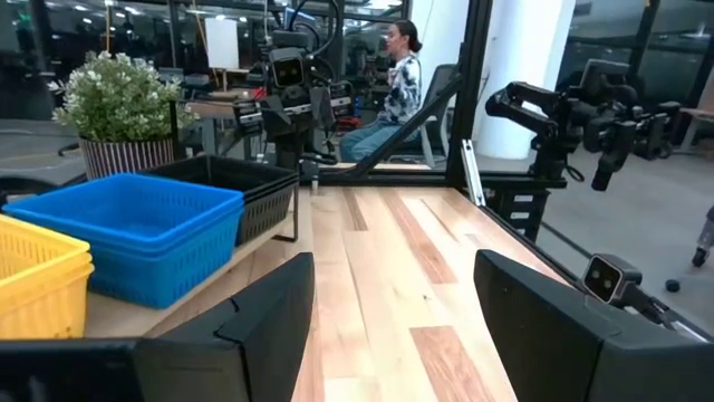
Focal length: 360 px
The gap from the gripper tips to the black basket at pixel [263, 207] is around 31.6 cm.
In gripper coordinates, the offset from the fingertips to the yellow basket at pixel [42, 278] is 19.6 cm left, 5.7 cm down and 8.4 cm forward.
Along the gripper's pointing direction, the blue basket at pixel [157, 223] lies ahead of the fingertips by 25.9 cm.
The side-to-side move that centers the gripper on the blue basket at pixel [157, 223] is 22.9 cm left.
